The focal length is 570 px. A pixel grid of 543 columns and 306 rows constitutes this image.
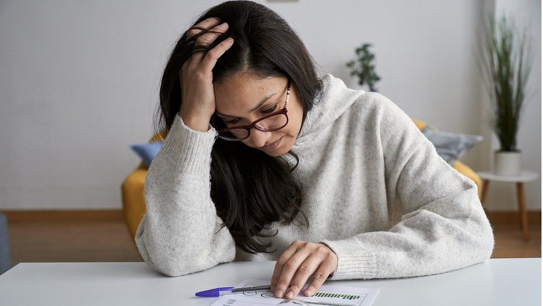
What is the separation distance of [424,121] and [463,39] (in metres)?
0.68

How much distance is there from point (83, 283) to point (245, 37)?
0.58 metres

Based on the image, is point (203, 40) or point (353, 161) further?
point (353, 161)

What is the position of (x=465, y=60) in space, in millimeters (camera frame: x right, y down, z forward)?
(1485, -707, 4375)

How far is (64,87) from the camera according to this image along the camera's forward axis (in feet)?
15.3

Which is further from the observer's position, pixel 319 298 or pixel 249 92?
pixel 249 92

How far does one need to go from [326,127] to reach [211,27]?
0.41m

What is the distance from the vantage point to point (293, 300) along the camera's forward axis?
3.17 ft

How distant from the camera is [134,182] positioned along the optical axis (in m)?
2.96

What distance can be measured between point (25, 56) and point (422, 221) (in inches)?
168

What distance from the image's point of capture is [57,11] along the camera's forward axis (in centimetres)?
457

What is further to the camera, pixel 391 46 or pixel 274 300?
pixel 391 46

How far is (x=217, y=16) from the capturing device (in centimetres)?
121

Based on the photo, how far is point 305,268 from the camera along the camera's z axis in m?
1.01

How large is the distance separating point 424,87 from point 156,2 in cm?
221

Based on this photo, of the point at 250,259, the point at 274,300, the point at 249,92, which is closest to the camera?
the point at 274,300

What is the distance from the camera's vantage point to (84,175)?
4.75 metres

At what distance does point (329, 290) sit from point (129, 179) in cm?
216

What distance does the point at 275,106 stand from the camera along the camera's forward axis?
1.19m

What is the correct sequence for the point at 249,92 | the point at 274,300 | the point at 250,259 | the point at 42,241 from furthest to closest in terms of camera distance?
the point at 42,241 > the point at 250,259 > the point at 249,92 > the point at 274,300

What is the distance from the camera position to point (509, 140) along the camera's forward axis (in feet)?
12.8

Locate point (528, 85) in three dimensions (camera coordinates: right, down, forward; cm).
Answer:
(186, -49, 413)

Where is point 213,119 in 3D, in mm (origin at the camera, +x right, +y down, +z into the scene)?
(-133, -79, 1323)
